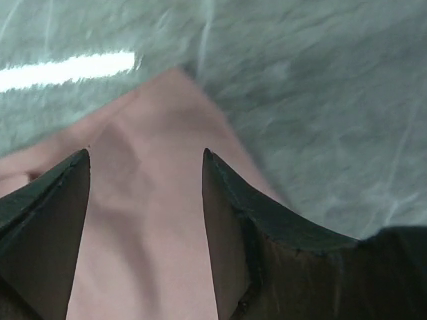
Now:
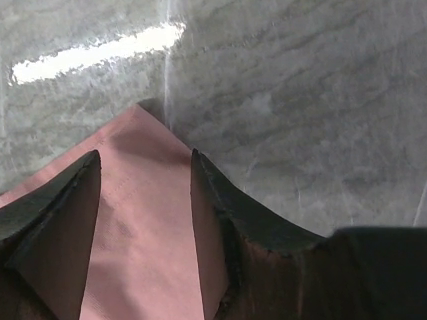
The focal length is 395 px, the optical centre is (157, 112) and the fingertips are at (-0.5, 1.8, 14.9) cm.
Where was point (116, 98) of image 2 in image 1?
[155, 60]
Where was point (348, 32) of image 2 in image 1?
[352, 16]
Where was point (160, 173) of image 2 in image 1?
[188, 130]
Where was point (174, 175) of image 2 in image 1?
[201, 134]
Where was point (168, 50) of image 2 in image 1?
[207, 21]
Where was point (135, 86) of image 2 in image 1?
[175, 50]
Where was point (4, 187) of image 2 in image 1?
[31, 141]
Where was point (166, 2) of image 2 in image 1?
out of view
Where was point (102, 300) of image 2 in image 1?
[122, 244]
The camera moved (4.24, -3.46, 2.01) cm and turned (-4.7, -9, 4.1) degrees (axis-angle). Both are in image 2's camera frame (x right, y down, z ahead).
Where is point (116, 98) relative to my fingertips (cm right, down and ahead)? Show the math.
Same point in image 1: (155, 60)
Lens distortion: small
Without the rotation = (155, 60) rotated by (4.7, 9, -4.1) degrees = (213, 24)
Parallax in x = 213 - 116 = 97 px
Pixels from centre = 213 - 157 = 56 px
Depth = (focal length * move right - pixels from centre * move ahead) / parallax = (395 * 4.24 - 56 * 2.01) / 97 = (1674.8 - 112.56) / 97 = 1562.24 / 97 = 16.1 cm
Right of the camera = (x - centre x) * depth / focal length = (116 - 157) * 16.1 / 395 = -1.7 cm
Down from the camera = (y - centre y) * depth / focal length = (98 - 112) * 16.1 / 395 = -0.6 cm
Offset = (right, down, depth) - fingertips = (-1.7, -0.6, 16.1) - (-0.5, 1.8, 14.9) = (-1.2, -2.4, 1.2) cm
Is that point where the fingertips would close? no
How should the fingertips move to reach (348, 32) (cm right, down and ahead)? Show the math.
Same point in image 1: (352, 16)
Lens distortion: small
Without the rotation = (352, 16) rotated by (4.7, 9, -4.1) degrees = (433, -49)
Parallax in x = 433 - 348 = 85 px
Pixels from centre = 433 - 157 = 276 px
Depth = (focal length * move right - pixels from centre * move ahead) / parallax = (395 * 4.24 - 276 * 2.01) / 85 = (1674.8 - 554.76) / 85 = 1120.04 / 85 = 13.2 cm
Right of the camera = (x - centre x) * depth / focal length = (348 - 157) * 13.2 / 395 = 6.4 cm
Down from the camera = (y - centre y) * depth / focal length = (32 - 112) * 13.2 / 395 = -2.7 cm
Offset = (right, down, depth) - fingertips = (6.4, -2.7, 13.2) - (-0.5, 1.8, 14.9) = (6.9, -4.5, -1.7) cm
Is that point where the fingertips would close? no
